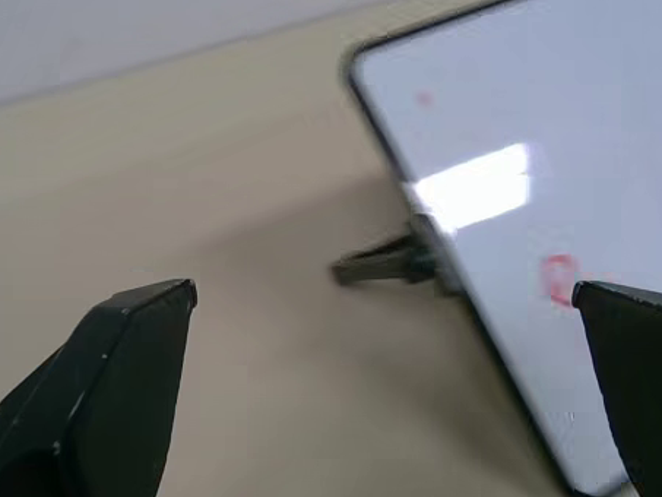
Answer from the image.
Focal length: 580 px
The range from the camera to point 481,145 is 22.3 centimeters.
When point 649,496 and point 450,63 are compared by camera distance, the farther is point 450,63.
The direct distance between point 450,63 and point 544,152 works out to 5.1 centimeters.
